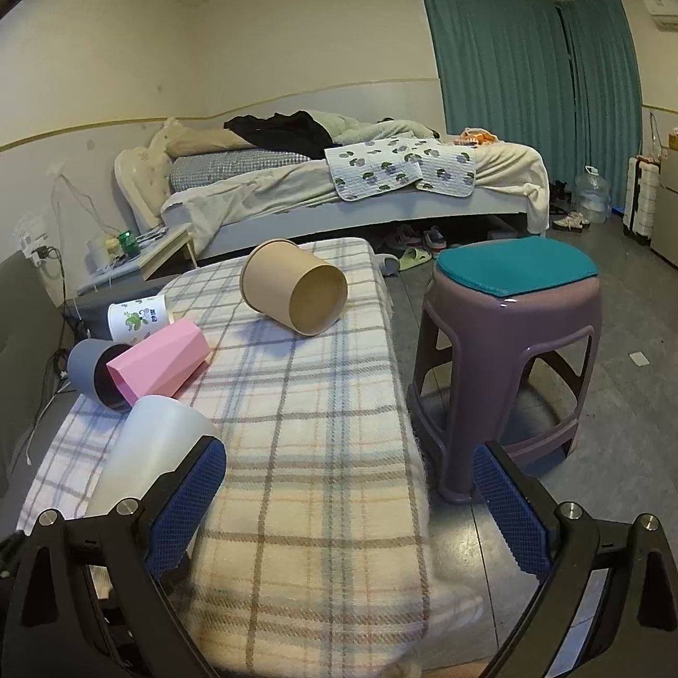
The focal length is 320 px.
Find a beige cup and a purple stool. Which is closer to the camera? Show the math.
Beige cup: pixel (291, 286), depth ≈ 28.1 cm
Purple stool: pixel (496, 333), depth ≈ 43.1 cm
Compare the depths: 28.1 < 43.1
Answer: beige cup
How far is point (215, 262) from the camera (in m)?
1.52
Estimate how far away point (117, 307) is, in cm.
33.2
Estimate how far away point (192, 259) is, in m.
1.38
